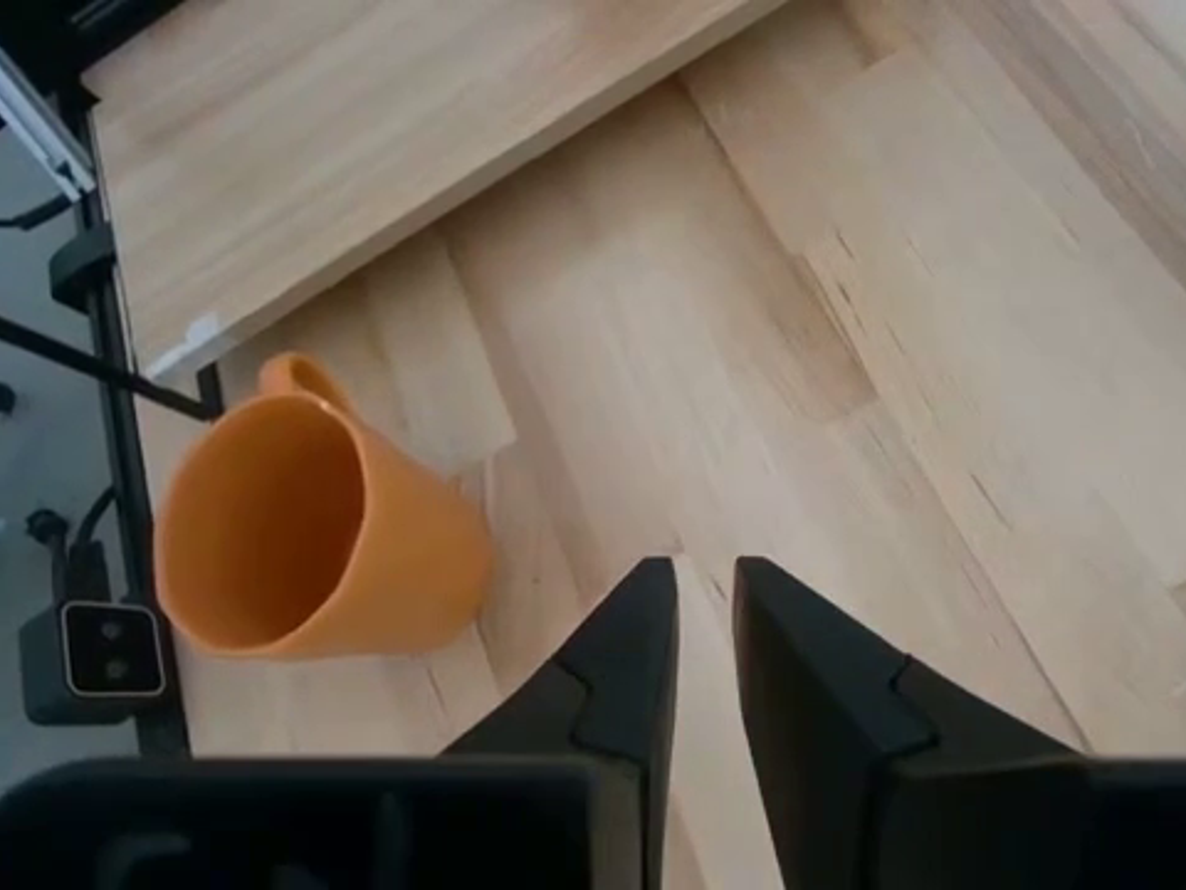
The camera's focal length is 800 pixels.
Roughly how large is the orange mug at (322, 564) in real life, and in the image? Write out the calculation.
Real size ≈ 10.9 cm
Opposite edges: (193, 448), (419, 651)
Size in the image = √((419 − 193)² + (651 − 448)²) = 304 px
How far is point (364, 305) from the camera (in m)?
0.40
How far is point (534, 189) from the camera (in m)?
0.39
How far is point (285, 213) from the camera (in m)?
0.37
